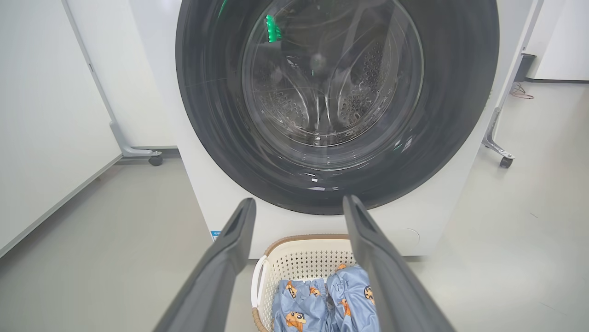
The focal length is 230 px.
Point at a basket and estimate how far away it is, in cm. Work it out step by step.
Location: (299, 256)
Edge pixels: (251, 304), (339, 233)
Span in the image = √((339 − 251)² + (304 − 233)²) = 113 px
Real span ≈ 24.4 cm
Depth = focal length × real span / span in the image = 230 × 24.4 / 113 = 49.7 cm
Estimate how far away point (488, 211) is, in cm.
77.2
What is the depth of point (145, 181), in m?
0.995
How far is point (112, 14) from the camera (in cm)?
78.2
